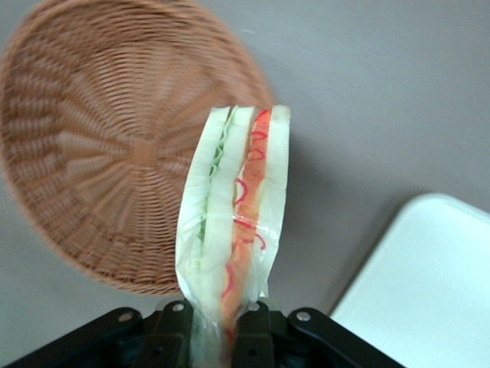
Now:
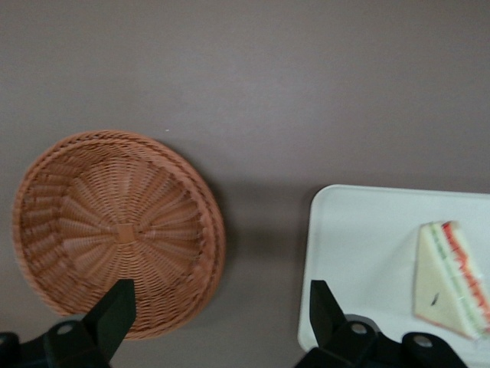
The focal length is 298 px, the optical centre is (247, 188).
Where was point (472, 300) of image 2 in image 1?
out of view
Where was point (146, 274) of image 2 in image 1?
[150, 213]
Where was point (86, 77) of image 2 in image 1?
out of view
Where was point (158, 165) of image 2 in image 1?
[218, 77]
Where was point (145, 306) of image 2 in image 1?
[136, 250]
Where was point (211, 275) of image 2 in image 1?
hidden
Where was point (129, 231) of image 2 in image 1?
[148, 152]
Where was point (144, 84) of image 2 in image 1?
out of view
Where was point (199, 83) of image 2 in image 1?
out of view
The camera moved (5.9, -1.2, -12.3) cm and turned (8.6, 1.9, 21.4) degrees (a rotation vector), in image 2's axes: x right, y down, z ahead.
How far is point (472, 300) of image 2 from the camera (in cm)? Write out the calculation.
Match in image 1: out of view, so can't triangulate
Estimated depth ~ 35.1 cm
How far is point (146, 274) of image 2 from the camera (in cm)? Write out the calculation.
Match in image 1: (150, 213)
Lens distortion: small
Without the rotation = (150, 213) rotated by (-8.6, -1.9, -21.4) degrees = (161, 296)
Parallax in y = 296 - 274 = 22 px
Pixels from centre = 296 - 188 = 108 px
Depth = (focal length * move down - pixels from centre * move ahead) / parallax = (298 * (-1.2) - 108 * (-12.3)) / 22 = (-357.6 - (-1328.4)) / 22 = 970.8 / 22 = 44.1 cm
